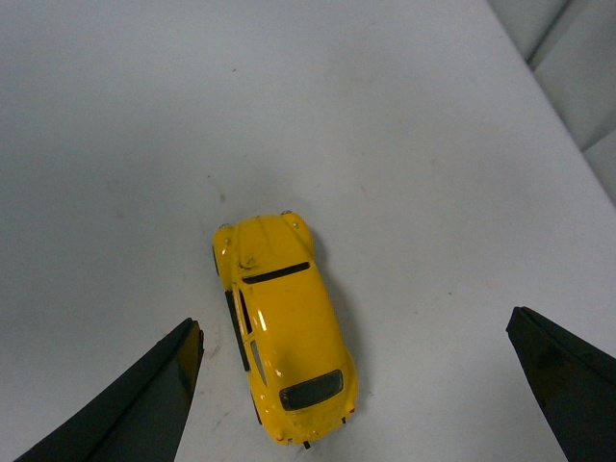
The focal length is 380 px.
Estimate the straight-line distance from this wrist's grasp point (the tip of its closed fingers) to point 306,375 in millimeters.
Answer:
60

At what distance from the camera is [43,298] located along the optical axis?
0.603ft

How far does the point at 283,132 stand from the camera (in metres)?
0.244

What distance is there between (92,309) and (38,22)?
0.198 m

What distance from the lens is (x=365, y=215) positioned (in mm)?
230

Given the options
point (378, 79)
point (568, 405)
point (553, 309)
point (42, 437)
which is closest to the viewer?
point (568, 405)

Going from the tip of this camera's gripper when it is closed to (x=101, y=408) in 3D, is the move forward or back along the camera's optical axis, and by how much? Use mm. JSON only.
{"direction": "back", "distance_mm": 33}

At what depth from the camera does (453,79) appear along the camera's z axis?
0.960ft

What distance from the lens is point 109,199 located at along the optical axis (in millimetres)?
206

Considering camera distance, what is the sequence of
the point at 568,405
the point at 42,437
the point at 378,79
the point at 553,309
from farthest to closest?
the point at 378,79 > the point at 553,309 > the point at 42,437 > the point at 568,405

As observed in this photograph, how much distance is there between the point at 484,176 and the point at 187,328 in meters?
0.233

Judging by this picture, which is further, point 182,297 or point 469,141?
point 469,141

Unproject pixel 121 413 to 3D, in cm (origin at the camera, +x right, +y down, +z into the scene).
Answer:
(-3.3, 3.1, 6.6)

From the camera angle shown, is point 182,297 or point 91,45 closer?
point 182,297

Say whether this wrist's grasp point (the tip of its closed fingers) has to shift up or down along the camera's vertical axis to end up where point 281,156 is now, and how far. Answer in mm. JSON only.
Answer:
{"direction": "up", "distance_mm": 71}

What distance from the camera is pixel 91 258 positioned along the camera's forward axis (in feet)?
0.636

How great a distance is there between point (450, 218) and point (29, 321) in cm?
23.5

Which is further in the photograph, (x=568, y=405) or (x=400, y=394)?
(x=400, y=394)

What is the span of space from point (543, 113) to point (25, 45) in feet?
1.175

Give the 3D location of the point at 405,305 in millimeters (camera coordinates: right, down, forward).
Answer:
(54, 39, 212)

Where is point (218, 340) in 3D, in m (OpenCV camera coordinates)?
(-0.044, 0.052, 0.188)

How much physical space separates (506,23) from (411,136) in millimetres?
138

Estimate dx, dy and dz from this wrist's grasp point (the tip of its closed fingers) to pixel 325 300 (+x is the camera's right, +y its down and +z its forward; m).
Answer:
(0.000, 0.006, 0.067)

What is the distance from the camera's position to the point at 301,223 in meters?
0.186

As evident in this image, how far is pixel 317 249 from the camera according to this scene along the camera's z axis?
0.708ft

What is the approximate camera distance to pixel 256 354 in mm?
153
